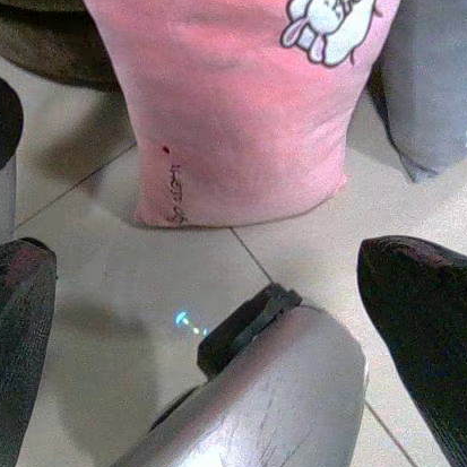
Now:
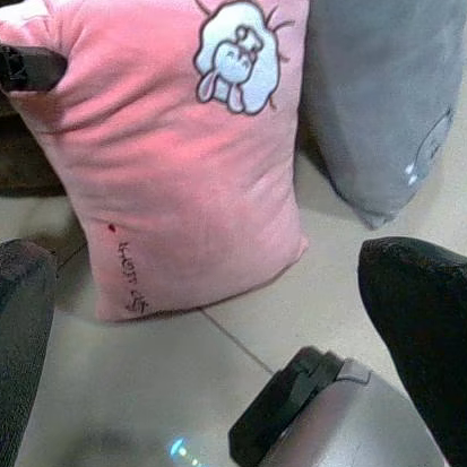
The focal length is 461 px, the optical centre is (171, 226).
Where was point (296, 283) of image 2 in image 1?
[327, 220]
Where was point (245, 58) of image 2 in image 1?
[340, 9]
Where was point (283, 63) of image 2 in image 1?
[375, 18]
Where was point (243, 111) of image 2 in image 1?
[322, 62]
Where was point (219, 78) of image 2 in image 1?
[308, 26]
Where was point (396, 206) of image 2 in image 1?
[444, 164]
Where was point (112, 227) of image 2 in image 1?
[166, 149]
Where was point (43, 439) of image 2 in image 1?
[75, 316]
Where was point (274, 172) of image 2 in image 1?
[333, 121]
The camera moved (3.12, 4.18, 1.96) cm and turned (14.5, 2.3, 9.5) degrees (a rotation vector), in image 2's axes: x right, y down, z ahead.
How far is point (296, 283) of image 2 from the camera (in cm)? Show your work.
In image 1: (327, 220)
Lens distortion: small
Without the rotation = (327, 220) rotated by (-14.5, -2.3, -9.5) degrees = (316, 313)
Shift in y = 313 - 283 = 30 px
Pixels from centre = 313 - 226 = 87 px
Depth = (focal length * move down - pixels from centre * move ahead) / shift = (461 * 4.18 - 87 * 1.96) / 30 = (1926.98 - 170.52) / 30 = 1756.46 / 30 = 58.5 cm
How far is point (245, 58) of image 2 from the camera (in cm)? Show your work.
In image 1: (340, 9)
Lens distortion: small
Without the rotation = (340, 9) rotated by (-14.5, -2.3, -9.5) degrees = (281, 120)
Shift in y = 120 - 58 = 62 px
Pixels from centre = 120 - 226 = -106 px
Depth = (focal length * move down - pixels from centre * move ahead) / shift = (461 * 4.18 - (-106) * 1.96) / 62 = (1926.98 - (-207.76)) / 62 = 2134.74 / 62 = 34.4 cm
